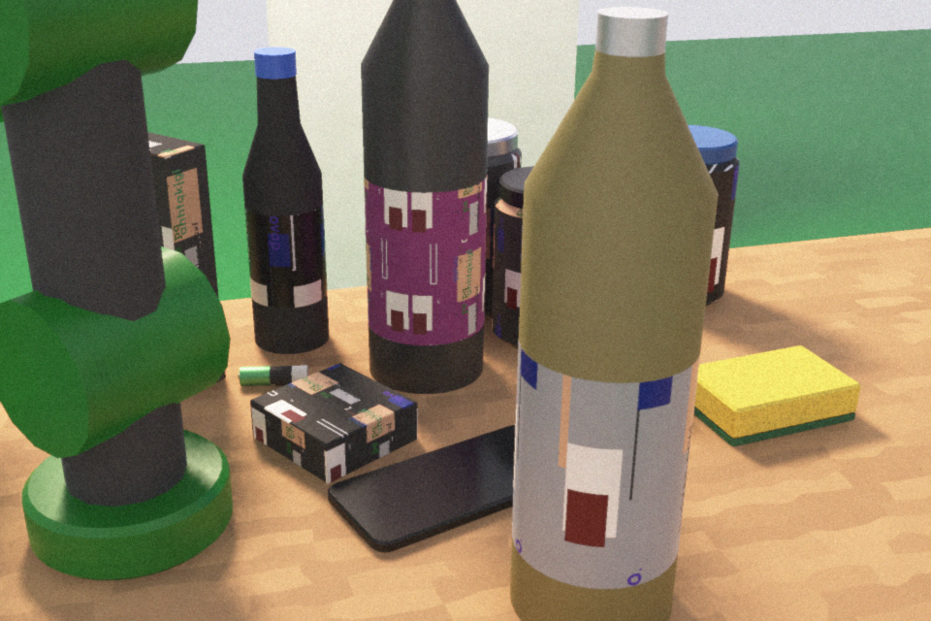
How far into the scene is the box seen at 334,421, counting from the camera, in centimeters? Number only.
70.1
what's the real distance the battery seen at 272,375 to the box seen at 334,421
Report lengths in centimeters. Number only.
11.6
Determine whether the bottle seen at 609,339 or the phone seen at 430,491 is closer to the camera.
bottle
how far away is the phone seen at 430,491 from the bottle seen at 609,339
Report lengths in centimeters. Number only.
22.9
